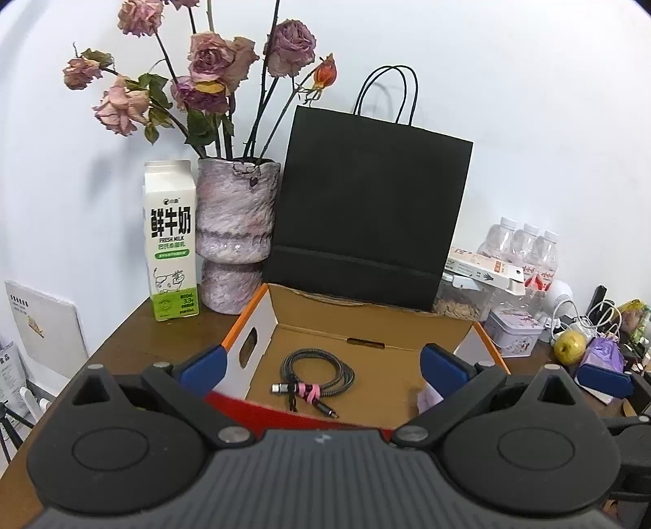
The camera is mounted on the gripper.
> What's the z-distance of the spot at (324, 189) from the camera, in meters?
About 0.402 meters from the camera.
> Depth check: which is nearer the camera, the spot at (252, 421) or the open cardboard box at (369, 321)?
The spot at (252, 421) is closer to the camera.
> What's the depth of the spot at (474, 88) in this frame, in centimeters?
42.3 centimeters from the camera.
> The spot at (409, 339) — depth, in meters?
It's 0.444 meters away.
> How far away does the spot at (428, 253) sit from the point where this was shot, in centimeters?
I'd estimate 41.6 centimeters.
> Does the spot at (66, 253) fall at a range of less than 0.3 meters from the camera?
no
